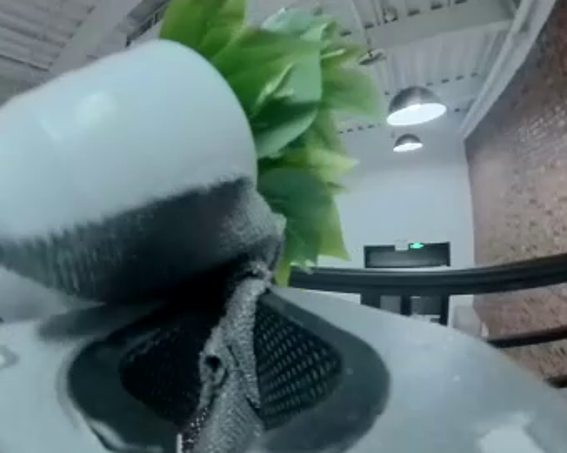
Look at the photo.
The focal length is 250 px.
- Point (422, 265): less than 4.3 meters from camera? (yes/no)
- no
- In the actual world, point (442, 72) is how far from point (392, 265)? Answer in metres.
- 4.3 meters
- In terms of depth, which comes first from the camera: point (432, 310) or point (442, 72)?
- point (442, 72)
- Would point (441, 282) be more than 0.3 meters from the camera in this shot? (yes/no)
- yes
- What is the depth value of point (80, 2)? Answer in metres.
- 1.2 meters
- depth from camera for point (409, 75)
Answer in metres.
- 3.3 meters
